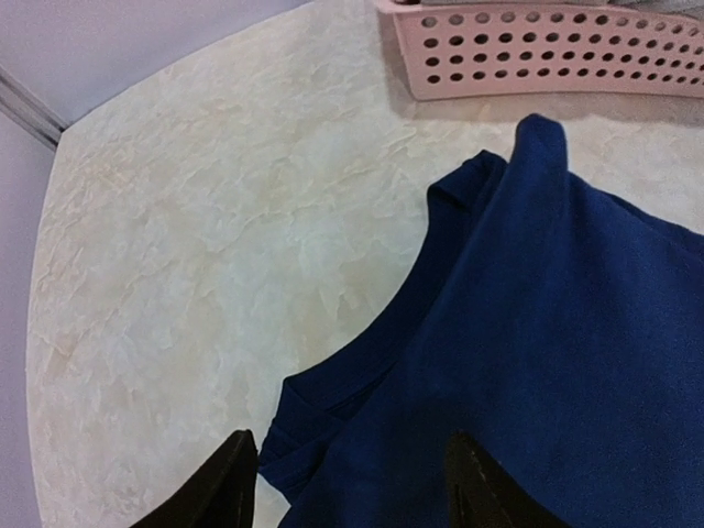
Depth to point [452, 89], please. Depth: 22.5 centimeters.
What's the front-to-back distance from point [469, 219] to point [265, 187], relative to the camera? Approximately 5.3 centimeters.
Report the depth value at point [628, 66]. That's 17.9 centimeters.
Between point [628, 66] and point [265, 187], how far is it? About 26.4 centimeters apart.
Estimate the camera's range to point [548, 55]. 18.5 centimeters from the camera.
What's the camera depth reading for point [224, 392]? I'd estimate 20.2 centimeters.
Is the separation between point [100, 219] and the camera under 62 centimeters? Yes.
